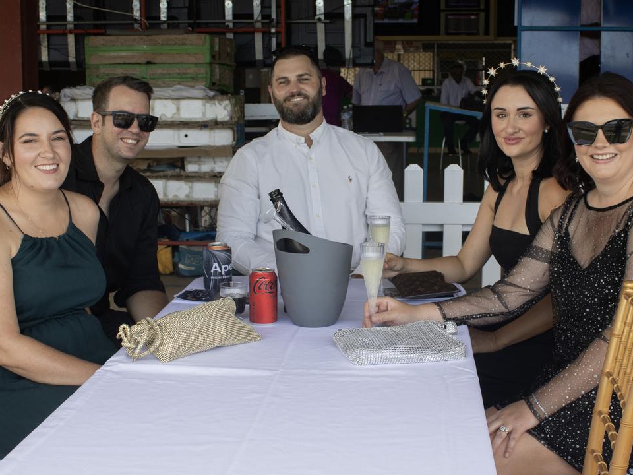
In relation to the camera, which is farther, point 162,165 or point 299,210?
point 162,165

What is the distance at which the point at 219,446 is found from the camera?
4.18ft

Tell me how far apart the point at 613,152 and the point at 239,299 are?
3.48 feet

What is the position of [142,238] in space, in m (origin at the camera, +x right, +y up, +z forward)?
(-0.69, 0.00, 3.12)

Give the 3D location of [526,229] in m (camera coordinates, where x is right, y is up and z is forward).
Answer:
(0.71, 0.03, 2.64)

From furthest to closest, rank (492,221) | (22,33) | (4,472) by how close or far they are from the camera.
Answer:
(22,33)
(492,221)
(4,472)

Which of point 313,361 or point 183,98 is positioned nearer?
point 313,361

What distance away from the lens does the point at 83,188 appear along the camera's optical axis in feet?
9.69

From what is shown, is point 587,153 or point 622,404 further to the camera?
point 587,153

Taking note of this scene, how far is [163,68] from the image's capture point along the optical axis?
18.9ft

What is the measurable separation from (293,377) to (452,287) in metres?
0.91

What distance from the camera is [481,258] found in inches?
114

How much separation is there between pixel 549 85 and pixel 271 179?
1.23m

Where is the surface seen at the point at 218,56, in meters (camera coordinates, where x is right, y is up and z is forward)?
(-0.74, 1.37, 5.89)

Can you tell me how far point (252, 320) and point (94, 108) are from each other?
1472 mm

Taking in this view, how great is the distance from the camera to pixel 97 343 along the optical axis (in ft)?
7.65

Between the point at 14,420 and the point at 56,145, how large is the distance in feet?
2.57

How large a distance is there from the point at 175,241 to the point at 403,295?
4.03 m

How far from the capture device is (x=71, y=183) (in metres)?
2.89

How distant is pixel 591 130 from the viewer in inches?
80.9

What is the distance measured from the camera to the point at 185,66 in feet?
18.7

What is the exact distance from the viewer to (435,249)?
6238 millimetres

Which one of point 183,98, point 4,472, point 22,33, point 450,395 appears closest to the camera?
point 4,472
